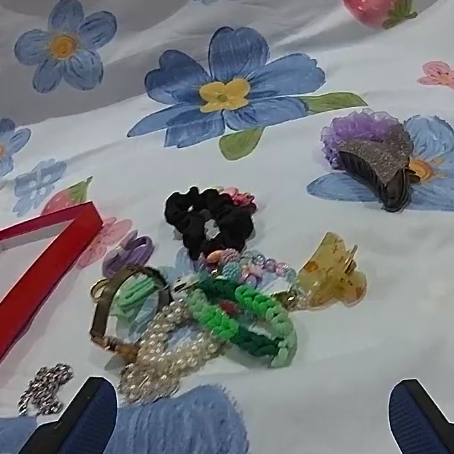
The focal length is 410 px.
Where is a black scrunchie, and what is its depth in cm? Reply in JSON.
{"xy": [188, 211], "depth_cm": 34.7}
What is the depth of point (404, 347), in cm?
19.2
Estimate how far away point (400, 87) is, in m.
0.459
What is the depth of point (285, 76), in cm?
54.0
